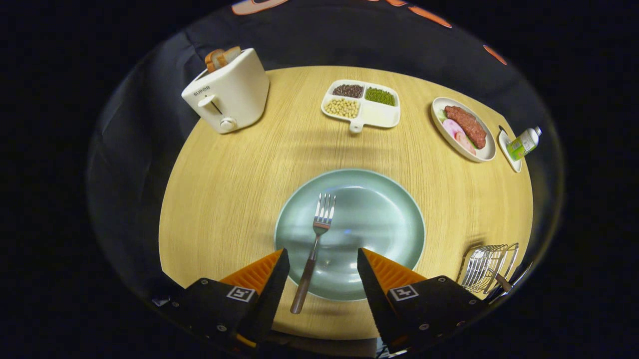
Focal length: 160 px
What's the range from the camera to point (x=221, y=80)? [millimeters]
roughly 174 mm

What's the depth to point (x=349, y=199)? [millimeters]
roughly 242 mm

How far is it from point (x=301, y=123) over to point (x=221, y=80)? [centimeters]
roughly 19.6 cm

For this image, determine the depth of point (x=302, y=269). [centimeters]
roughly 20.8 cm

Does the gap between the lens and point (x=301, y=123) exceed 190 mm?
yes

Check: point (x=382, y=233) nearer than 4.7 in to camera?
no

